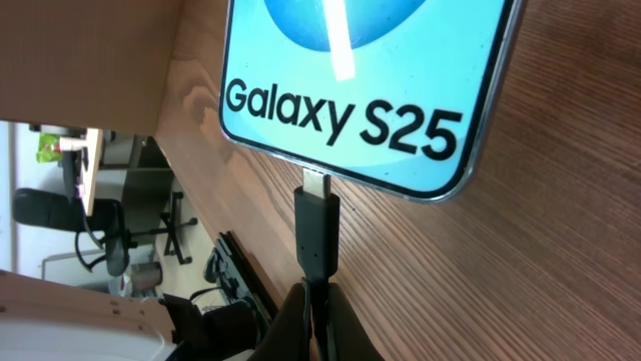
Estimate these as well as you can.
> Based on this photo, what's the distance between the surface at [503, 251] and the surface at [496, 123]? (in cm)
9.5
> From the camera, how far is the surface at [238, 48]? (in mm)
84
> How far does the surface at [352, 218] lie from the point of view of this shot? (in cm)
34.4
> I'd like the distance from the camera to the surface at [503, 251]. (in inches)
9.5
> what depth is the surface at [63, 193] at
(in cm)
199.5
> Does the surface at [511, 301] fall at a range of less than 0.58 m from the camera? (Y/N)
Y.
